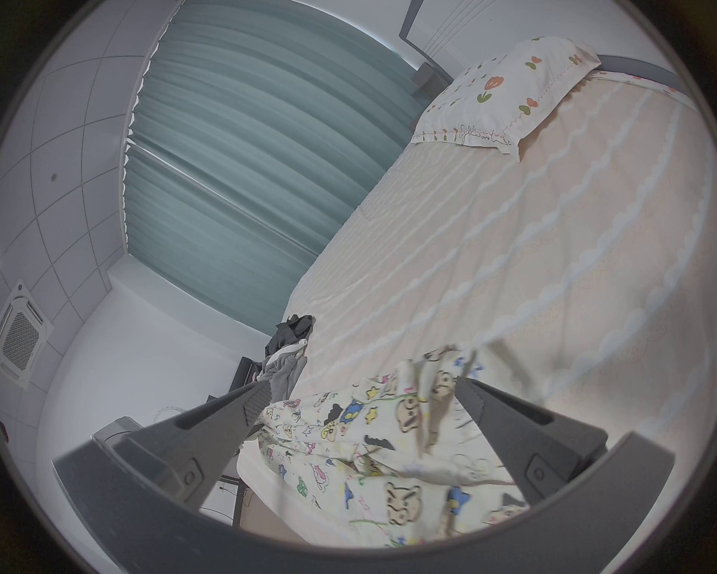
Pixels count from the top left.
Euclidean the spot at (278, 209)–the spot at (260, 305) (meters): 1.3
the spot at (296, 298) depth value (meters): 1.4
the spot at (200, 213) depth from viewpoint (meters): 1.5
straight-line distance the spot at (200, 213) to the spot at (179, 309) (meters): 1.4
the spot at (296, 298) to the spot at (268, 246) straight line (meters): 0.7
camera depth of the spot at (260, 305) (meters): 2.2
